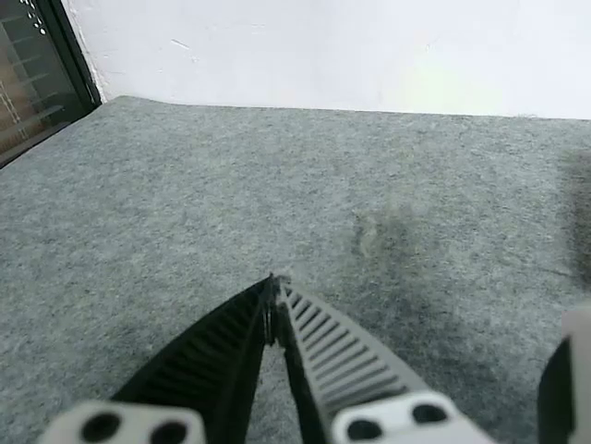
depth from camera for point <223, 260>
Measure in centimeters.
29.4 centimeters
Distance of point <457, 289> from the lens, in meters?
0.253 meters
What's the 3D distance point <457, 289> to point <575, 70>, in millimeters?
257 millimeters
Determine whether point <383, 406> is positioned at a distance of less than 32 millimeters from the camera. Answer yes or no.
no
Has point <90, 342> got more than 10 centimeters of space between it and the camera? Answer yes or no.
yes
